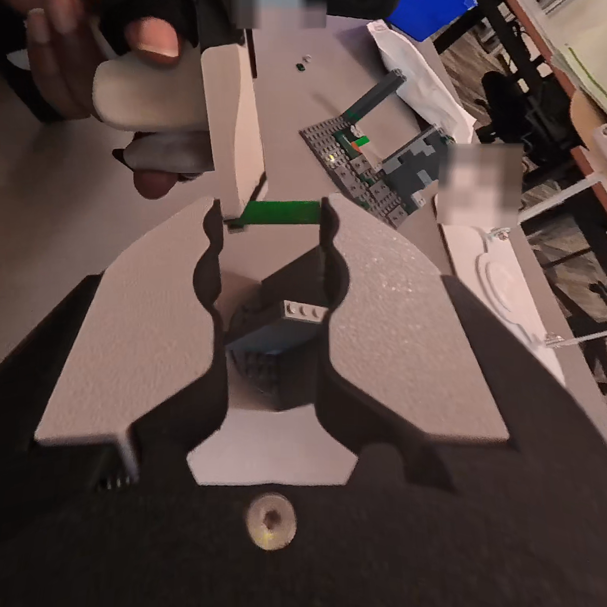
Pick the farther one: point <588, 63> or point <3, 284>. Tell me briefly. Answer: Point <588, 63>, by depth.
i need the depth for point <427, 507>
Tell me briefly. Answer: Close to 5.8 centimetres.
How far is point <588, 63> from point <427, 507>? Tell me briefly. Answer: Straight line: 52.7 centimetres.
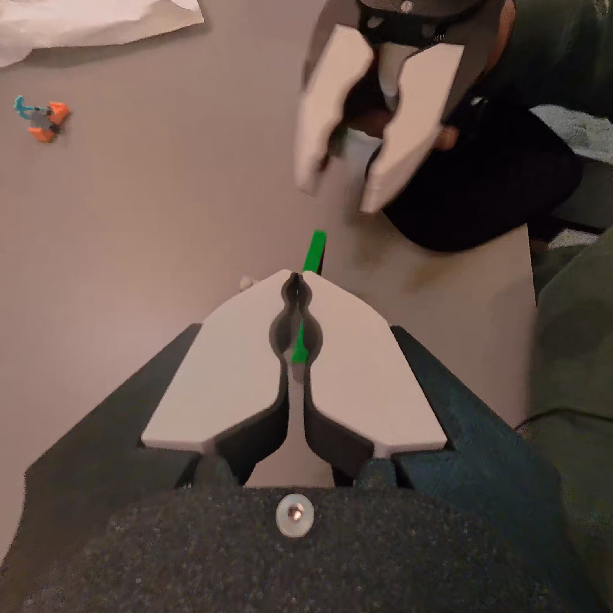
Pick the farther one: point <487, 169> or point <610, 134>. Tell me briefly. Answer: Point <610, 134>, by depth.
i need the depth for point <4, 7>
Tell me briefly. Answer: Close to 33.7 centimetres.
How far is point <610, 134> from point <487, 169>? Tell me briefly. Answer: Straight line: 158.9 centimetres.
